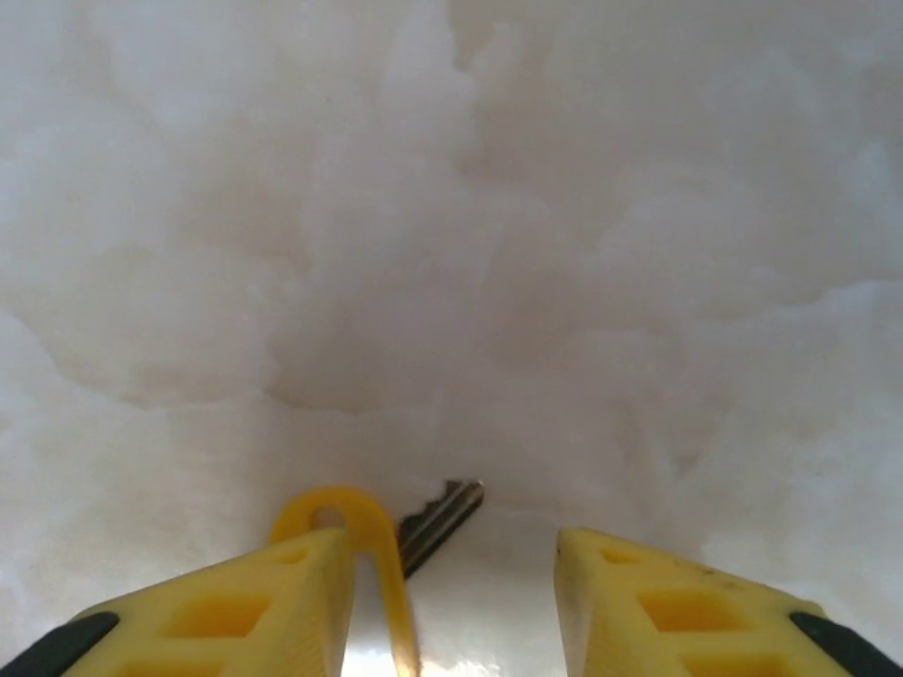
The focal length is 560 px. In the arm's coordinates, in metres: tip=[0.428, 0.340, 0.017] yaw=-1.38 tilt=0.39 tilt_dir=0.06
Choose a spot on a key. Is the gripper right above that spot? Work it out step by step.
Key: pixel (440, 515)
Going straight down, the gripper lands at: (453, 539)
Error right in the picture: about -0.002 m
Error up in the picture: about 0.004 m
Picture right, in the arm's axes = (cos(yaw), sin(yaw)) = (cos(-1.38), sin(-1.38)) = (0.190, -0.982)
Picture up, in the arm's axes = (-sin(yaw), cos(yaw)) = (0.982, 0.190)
Move = error right * picture right + error up * picture up = -0.002 * (0.190, -0.982) + 0.004 * (0.982, 0.190) = (0.004, 0.003) m
Target = tip + move = (0.428, 0.340) + (0.004, 0.003) = (0.432, 0.343) m
Distance to move = sqrt(0.004^2 + 0.003^2) = 0.005 m
Lined up (within 0.02 m)? 0.005 < 0.02, so yes
